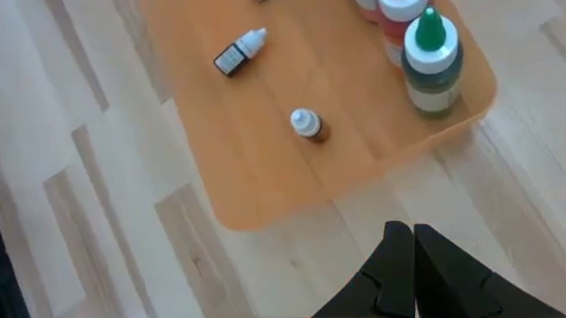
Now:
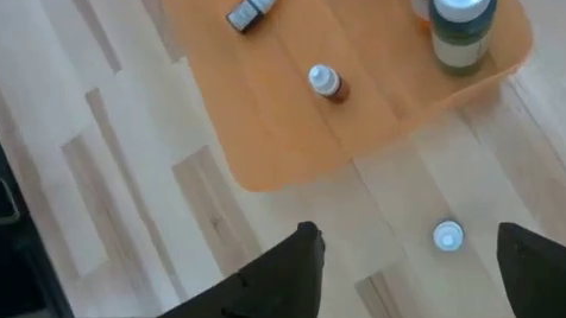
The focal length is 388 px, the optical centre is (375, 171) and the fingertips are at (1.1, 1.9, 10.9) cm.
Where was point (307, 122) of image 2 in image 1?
[289, 162]
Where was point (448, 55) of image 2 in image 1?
[422, 101]
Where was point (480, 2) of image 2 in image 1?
[446, 58]
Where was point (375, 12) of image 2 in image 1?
[354, 59]
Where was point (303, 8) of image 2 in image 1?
[288, 54]
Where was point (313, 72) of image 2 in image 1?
[294, 116]
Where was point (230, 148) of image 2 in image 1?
[213, 187]
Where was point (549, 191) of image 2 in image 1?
[519, 227]
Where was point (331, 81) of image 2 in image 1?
[312, 123]
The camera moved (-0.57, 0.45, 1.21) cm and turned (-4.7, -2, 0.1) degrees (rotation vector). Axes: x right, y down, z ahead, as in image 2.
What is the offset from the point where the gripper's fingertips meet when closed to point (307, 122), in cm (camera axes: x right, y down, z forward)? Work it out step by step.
Same point in image 1: (289, 162)
Lens distortion: small
With the camera's turn undone = (289, 162) rotated by (4.7, 2, -0.1) degrees = (303, 130)
Shift in y = 130 − 122 = 8 px, too small to triangulate
Estimated depth ≈ 29.2 cm
Right of the camera = (x − centre x) × depth ÷ focal length = (307 − 375) × 29.2 ÷ 388 = -5.1 cm
Down from the camera = (y − centre y) × depth ÷ focal length = (122 − 171) × 29.2 ÷ 388 = -3.7 cm
Offset = (right, down, depth) − fingertips = (-5.1, -3.7, 29.2) − (1.1, 1.9, 10.9) = (-6.2, -5.6, 18.3) cm
Between the fingers? no
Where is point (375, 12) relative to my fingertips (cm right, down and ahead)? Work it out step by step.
Same point in image 1: (354, 59)
Lens distortion: small
With the camera's turn undone = (354, 59) rotated by (4.7, 2, -0.1) degrees = (367, 24)
Shift in y = 24 − 12 = 12 px
Pixels from centre = 24 − 171 = -147 px
Depth = (focal length × move down − pixels from centre × move ahead) ÷ shift = (388 × 0.45 − (-147) × 1.21) ÷ 12 = (174.6 − (-177.87)) ÷ 12 = 352.47 ÷ 12 = 29.4 cm
Right of the camera = (x − centre x) × depth ÷ focal length = (375 − 375) × 29.4 ÷ 388 = 0.0 cm
Down from the camera = (y − centre y) × depth ÷ focal length = (12 − 171) × 29.4 ÷ 388 = -12.0 cm
Offset = (right, down, depth) − fingertips = (0.0, -12.0, 29.4) − (1.1, 1.9, 10.9) = (-1.1, -13.9, 18.5) cm
Between the fingers? no
